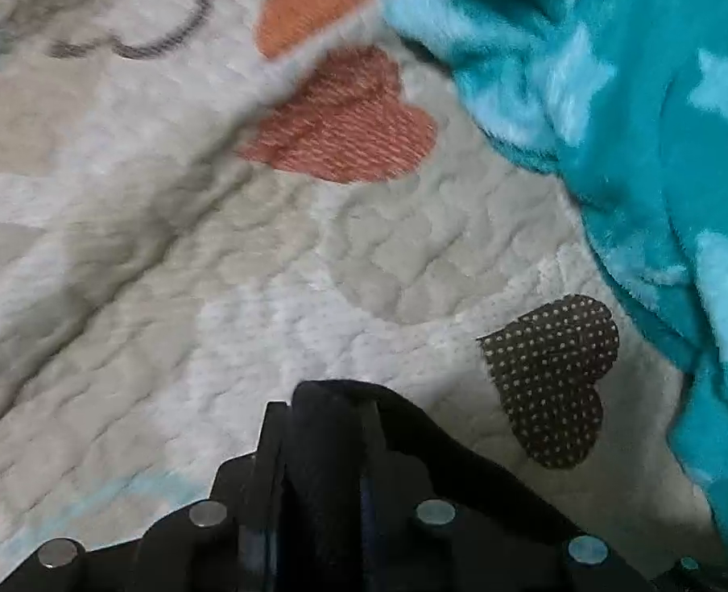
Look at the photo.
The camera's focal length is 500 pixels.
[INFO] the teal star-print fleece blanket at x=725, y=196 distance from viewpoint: 0.156 m.
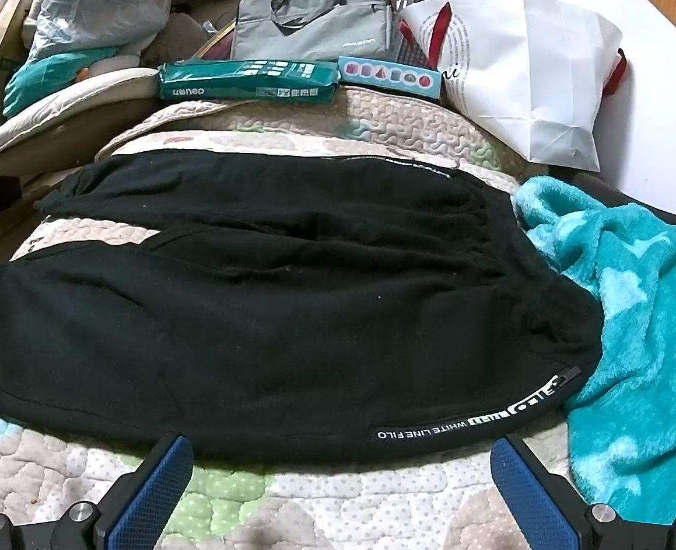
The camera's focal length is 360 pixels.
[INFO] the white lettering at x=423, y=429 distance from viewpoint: 0.177 m.
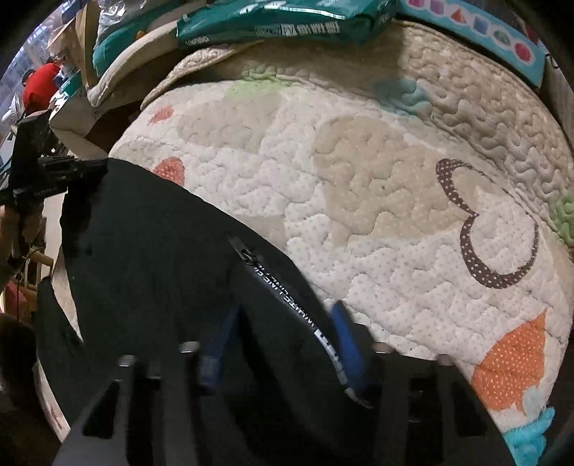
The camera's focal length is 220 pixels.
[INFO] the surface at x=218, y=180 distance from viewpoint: 0.165 m.
